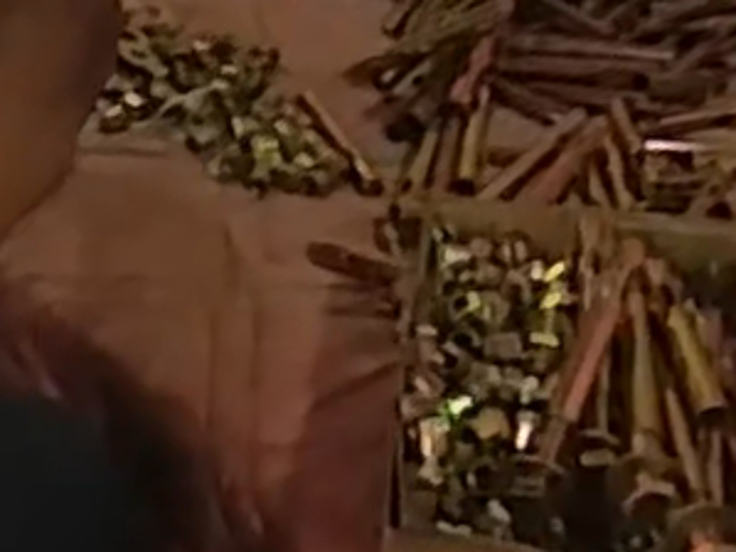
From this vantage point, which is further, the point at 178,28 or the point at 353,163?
the point at 178,28

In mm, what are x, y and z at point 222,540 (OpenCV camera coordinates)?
(-56, 102, 616)

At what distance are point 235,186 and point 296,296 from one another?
0.090 metres

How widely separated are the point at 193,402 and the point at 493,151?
9.50 inches

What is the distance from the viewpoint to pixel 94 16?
0.657 metres

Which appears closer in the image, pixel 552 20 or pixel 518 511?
pixel 518 511

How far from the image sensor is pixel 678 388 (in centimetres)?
55.0

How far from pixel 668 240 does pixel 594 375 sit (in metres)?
0.098

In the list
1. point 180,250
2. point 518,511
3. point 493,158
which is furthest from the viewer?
point 493,158

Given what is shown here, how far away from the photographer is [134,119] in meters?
0.790

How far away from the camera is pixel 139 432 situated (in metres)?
0.650

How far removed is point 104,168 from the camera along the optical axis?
76.1 centimetres

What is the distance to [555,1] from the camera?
2.874ft

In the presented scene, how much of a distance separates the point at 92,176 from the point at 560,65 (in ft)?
0.839

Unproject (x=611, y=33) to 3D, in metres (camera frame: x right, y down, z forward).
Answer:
(0.128, -0.129, 0.871)

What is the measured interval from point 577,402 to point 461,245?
0.113m

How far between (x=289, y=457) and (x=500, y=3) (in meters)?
0.334

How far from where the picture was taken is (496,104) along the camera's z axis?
2.720 feet

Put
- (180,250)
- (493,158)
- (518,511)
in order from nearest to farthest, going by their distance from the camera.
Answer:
(518,511), (180,250), (493,158)

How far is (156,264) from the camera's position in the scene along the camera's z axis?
70.8cm

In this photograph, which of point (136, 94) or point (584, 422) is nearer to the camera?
point (584, 422)

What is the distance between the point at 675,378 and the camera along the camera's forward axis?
553mm

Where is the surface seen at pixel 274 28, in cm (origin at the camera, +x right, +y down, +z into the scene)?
(-5.1, -13.6, 87.9)
